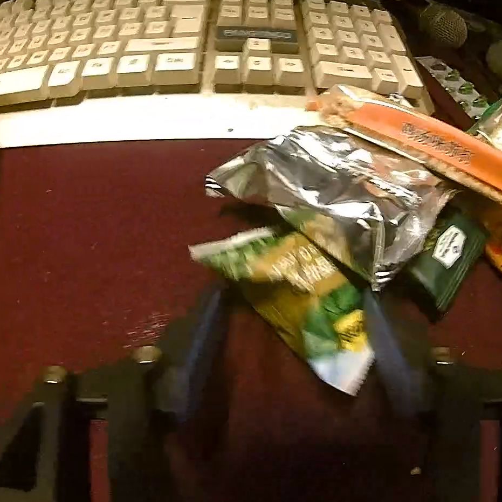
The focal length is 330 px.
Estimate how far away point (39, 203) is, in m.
0.13
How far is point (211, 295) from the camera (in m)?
0.11
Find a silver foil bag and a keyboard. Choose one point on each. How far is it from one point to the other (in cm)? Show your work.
Silver foil bag: pixel (368, 204), depth ≈ 11.2 cm
Keyboard: pixel (197, 32), depth ≈ 18.6 cm
Offset in the image plane ≈ 14.0 cm
Depth offset = 18.6 - 11.2 = 7.4 cm
Total distance = √(offset in the image plane² + depth offset²) = √(14.0² + 7.4²) = 15.8 cm
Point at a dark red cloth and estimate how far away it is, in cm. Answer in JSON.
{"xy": [83, 268], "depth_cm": 12.2}
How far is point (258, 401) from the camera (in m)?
0.10
